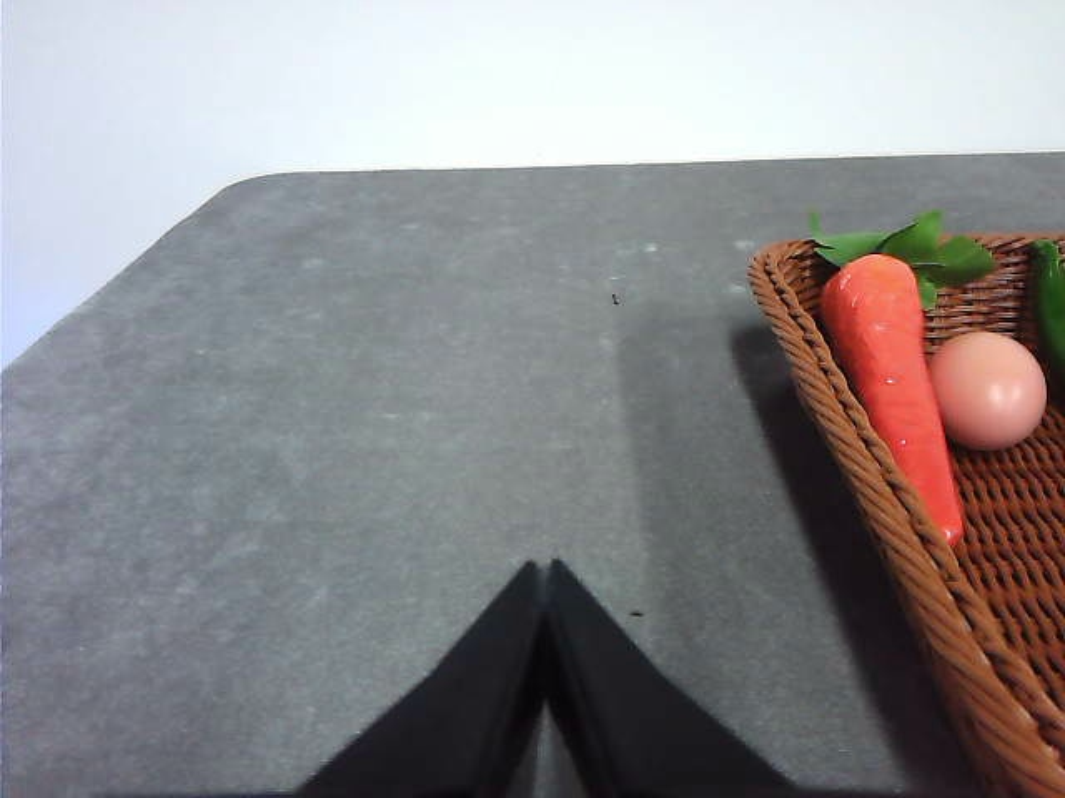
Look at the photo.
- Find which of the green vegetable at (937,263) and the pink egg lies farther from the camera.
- The green vegetable.
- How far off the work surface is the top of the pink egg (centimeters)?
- Roughly 5.3 cm.
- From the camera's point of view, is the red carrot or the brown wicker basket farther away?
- The red carrot.
